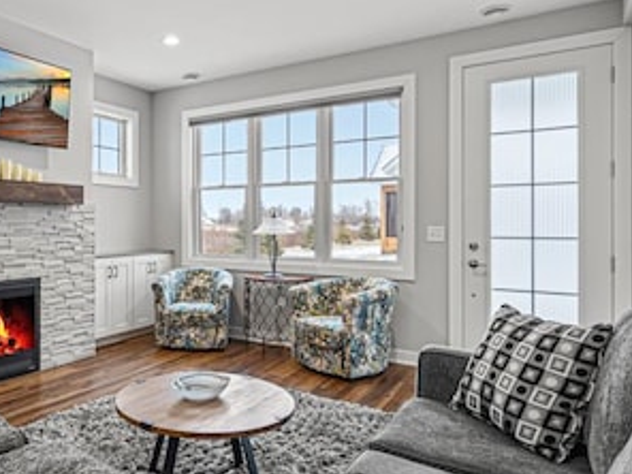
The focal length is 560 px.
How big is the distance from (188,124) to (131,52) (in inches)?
49.0

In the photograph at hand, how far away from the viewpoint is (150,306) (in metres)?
5.43

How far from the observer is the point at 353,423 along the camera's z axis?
321cm

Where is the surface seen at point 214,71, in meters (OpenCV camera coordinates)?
(-1.00, -1.60, 5.27)

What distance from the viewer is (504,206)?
14.7 ft

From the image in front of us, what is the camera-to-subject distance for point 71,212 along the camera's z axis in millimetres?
4260

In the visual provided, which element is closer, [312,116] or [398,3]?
[398,3]

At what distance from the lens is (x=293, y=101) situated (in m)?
5.20

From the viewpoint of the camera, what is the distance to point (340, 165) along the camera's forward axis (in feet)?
17.0

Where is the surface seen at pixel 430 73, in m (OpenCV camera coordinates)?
(0.82, -1.29, 4.69)

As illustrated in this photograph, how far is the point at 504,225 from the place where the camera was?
449 centimetres

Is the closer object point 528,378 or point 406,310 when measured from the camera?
point 528,378

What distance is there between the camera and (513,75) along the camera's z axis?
444cm

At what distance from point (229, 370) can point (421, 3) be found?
2906 mm

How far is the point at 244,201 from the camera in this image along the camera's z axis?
220 inches

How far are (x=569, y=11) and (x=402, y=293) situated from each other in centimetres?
230

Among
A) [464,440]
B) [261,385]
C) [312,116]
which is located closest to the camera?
[464,440]

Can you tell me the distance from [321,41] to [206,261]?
7.86ft

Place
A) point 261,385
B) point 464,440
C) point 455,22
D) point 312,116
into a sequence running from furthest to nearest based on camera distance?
point 312,116 → point 455,22 → point 261,385 → point 464,440

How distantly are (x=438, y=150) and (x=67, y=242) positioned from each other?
3011 millimetres

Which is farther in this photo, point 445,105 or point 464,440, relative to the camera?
point 445,105

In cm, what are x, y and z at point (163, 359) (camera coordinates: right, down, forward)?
(-127, 100, 448)

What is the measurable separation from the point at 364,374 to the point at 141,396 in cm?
229
